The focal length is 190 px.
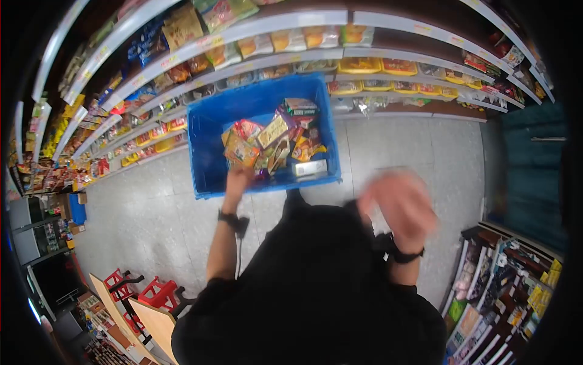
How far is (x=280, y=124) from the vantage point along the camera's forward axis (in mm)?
752

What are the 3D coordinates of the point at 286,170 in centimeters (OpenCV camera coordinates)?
(-1.3, -8.3, 92.0)

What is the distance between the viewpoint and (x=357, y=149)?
4.371 feet

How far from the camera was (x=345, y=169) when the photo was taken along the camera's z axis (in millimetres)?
1377

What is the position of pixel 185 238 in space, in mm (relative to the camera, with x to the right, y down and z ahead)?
(-1016, 497, 1571)

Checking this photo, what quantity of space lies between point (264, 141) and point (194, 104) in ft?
1.188

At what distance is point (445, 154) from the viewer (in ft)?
4.213

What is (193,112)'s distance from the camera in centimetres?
69.6

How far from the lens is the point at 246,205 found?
1.478 m

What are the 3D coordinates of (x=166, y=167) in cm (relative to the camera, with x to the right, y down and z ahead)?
(-114.3, -18.0, 145.4)

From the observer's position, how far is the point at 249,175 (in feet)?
1.811

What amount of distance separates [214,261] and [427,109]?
2.667m

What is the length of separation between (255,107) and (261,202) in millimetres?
837

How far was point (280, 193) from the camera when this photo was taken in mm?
1477

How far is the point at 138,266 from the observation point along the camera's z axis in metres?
1.703

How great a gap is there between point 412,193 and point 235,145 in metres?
0.824
